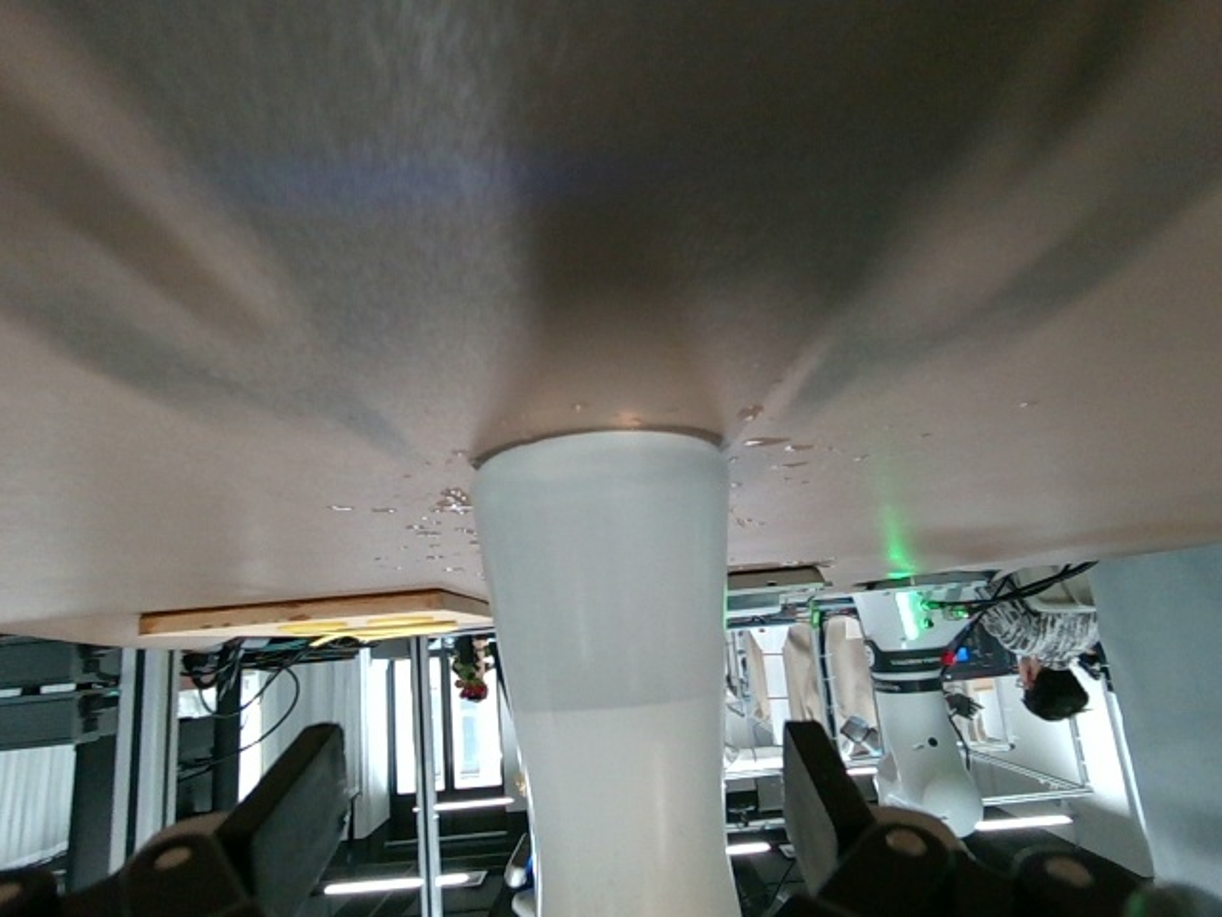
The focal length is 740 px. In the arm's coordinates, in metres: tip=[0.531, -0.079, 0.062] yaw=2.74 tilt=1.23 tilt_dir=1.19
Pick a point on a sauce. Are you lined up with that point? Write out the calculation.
Sauce: at (608, 631)
Going straight down, the gripper lands at: (555, 535)
Gap right in the picture ~ 0.010 m
Gap up in the picture ~ -0.004 m
Picture right, in the arm's axes = (cos(yaw), sin(yaw)) = (cos(2.74), sin(2.74)) = (-0.920, 0.391)
Picture up, in the arm's axes = (-sin(yaw), cos(yaw)) = (-0.391, -0.920)
Move = gap right * picture right + gap up * picture up = 0.010 * (-0.920, 0.391) + (-0.004) * (-0.391, -0.920) = (-0.008, 0.008) m
Target = tip + move = (0.531, -0.079) + (-0.008, 0.008) = (0.523, -0.071) m
Distance to move = sqrt((-0.008)**2 + 0.008**2) = 0.011 m
Lined up (within 0.02 m)? 0.011 < 0.02, so yes
